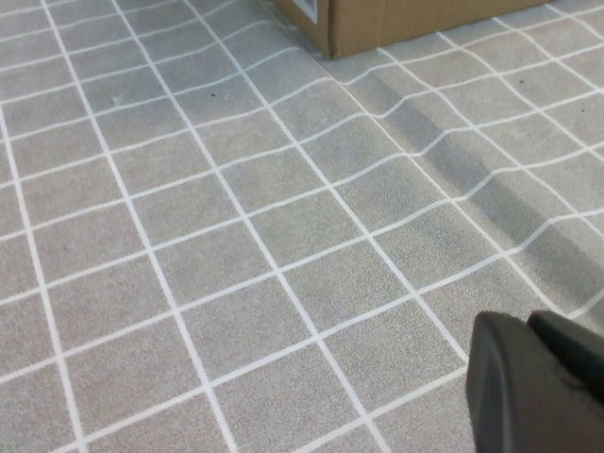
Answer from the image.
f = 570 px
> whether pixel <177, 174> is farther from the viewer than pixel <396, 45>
nope
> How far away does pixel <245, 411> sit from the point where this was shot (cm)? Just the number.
21.4
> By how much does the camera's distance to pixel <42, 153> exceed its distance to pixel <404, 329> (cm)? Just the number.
8.1
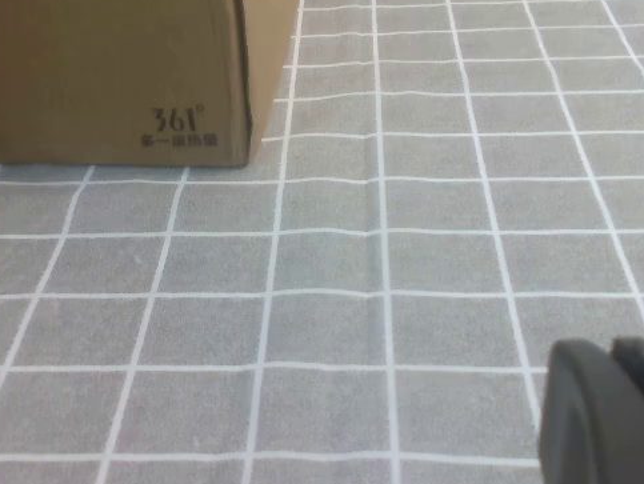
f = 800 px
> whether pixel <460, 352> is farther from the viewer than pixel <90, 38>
nope
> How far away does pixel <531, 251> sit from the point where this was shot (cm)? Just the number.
34.2
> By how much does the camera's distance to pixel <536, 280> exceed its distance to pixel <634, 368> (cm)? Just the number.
22.3
